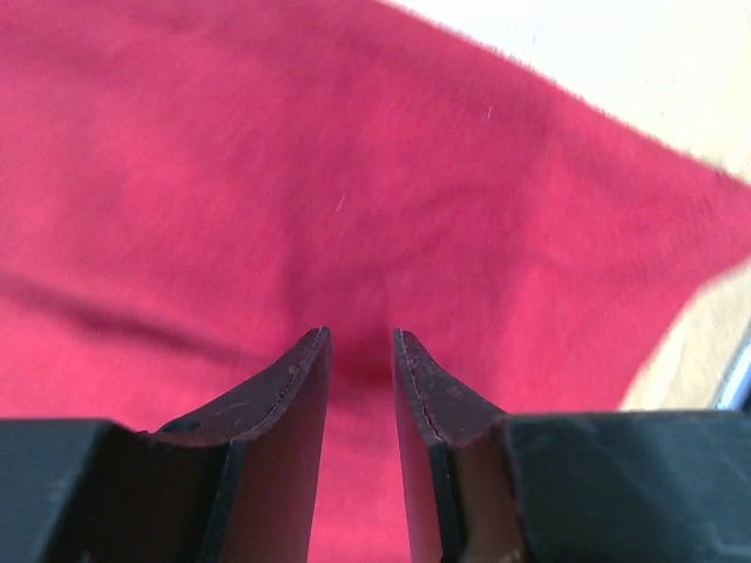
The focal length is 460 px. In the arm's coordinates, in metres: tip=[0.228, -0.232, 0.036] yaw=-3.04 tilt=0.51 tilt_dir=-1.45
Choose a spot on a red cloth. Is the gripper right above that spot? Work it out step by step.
Red cloth: pixel (236, 175)
Where the gripper would land: (363, 315)
Gap right in the image ≈ -0.037 m
Gap up in the image ≈ 0.051 m
Image right, in the arm's axes = (cos(yaw), sin(yaw)) = (cos(-3.04), sin(-3.04)) = (-0.995, -0.101)
Image up, in the arm's axes = (-sin(yaw), cos(yaw)) = (0.101, -0.995)
Move = gap right * image right + gap up * image up = -0.037 * (-0.995, -0.101) + 0.051 * (0.101, -0.995) = (0.042, -0.047) m
Target = tip + move = (0.228, -0.232) + (0.042, -0.047) = (0.270, -0.279) m
Length of the move = sqrt(0.042^2 + (-0.047)^2) = 0.063 m
Lined up (within 0.02 m)? 0.063 >= 0.02, so no
